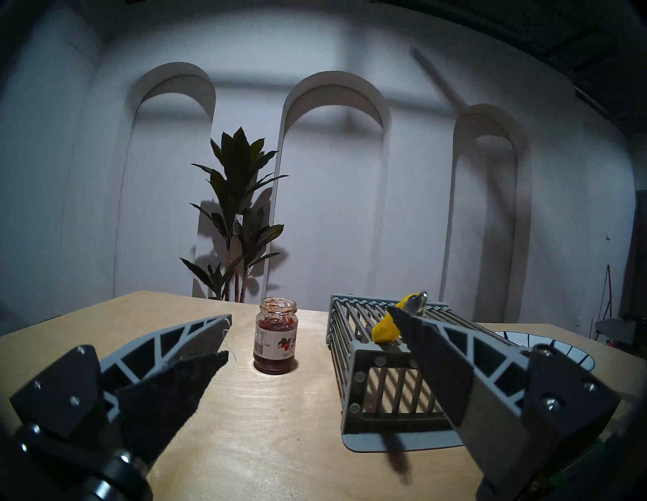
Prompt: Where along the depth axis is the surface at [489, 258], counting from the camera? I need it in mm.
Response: approx. 1984 millimeters

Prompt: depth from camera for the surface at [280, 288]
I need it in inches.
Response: approx. 75.4 inches

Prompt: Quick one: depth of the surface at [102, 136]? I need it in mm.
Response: approx. 1597 millimeters

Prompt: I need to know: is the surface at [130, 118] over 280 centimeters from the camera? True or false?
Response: false

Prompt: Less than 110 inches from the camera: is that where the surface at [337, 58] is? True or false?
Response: true

